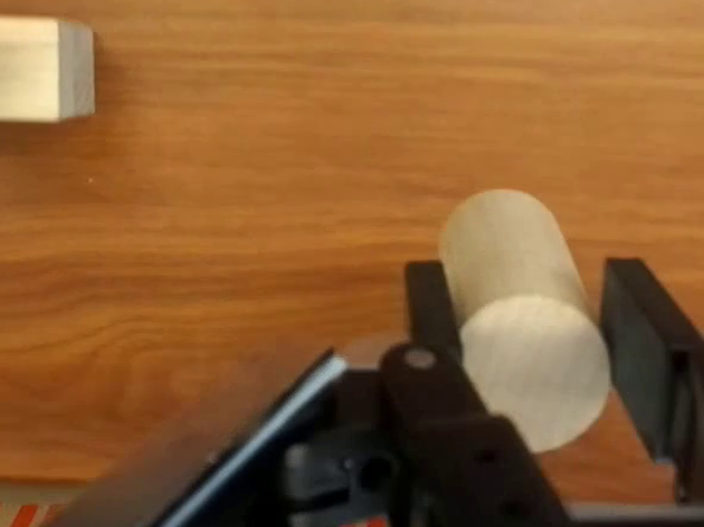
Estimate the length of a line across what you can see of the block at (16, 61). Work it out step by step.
Real size ≈ 3.0 cm
Edge pixels: (14, 120), (18, 17)
Size in pixels = √((18 - 14)² + (120 - 17)²) = 103 px
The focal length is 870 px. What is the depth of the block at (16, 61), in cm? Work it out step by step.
Depth = focal length · real size / size in pixels = 870 · 3.0 / 103 = 25.3 cm
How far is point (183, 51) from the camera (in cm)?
30.1
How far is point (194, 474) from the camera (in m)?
0.098
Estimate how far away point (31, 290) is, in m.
0.316
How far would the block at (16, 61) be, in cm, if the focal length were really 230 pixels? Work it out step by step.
Depth = focal length · real size / size in pixels = 230 · 3.0 / 103 = 6.7 cm
